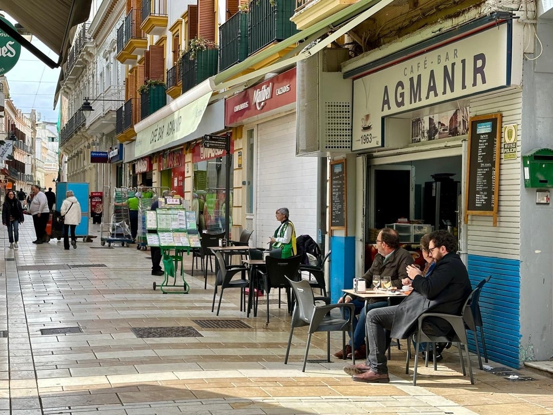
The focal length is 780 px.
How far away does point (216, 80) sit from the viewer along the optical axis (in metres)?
9.49

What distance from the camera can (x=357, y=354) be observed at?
7937mm

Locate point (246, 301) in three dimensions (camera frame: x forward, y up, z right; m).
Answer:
(12.44, -1.50, -0.48)

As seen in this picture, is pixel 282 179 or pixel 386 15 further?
pixel 282 179

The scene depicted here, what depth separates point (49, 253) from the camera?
2103 centimetres

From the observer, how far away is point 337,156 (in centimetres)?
1184

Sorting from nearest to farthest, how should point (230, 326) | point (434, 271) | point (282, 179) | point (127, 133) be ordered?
point (434, 271)
point (230, 326)
point (282, 179)
point (127, 133)

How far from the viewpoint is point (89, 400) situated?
603cm

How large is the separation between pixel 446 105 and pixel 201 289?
252 inches

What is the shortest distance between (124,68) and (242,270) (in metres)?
26.1

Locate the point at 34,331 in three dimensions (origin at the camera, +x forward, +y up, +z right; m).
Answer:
(9.18, -1.46, -2.86)

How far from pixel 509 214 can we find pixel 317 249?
436 cm

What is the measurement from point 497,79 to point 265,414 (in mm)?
3953

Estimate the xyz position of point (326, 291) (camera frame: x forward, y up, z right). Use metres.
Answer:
(11.50, -1.24, 0.73)

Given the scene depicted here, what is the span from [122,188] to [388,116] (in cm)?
1498

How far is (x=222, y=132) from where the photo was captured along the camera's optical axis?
1979 centimetres

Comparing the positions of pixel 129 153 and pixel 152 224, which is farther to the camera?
pixel 129 153

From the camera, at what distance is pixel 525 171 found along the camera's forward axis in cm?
741

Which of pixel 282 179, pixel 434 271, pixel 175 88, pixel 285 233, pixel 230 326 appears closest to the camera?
pixel 434 271

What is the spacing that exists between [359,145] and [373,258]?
1.68 metres

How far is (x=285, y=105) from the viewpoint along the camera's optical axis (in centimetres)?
1450

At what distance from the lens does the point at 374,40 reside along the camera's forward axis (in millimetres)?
11017
